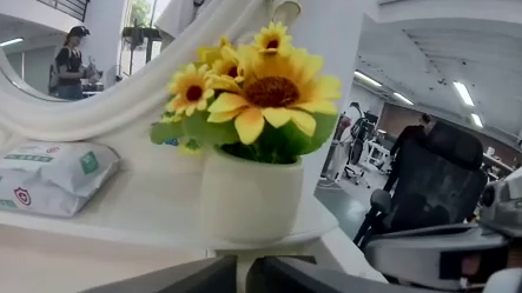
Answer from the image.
How broad is the flower pot? [cm] -> 9 centimeters
What's the depth to the flower pot? [cm] -> 14 centimeters
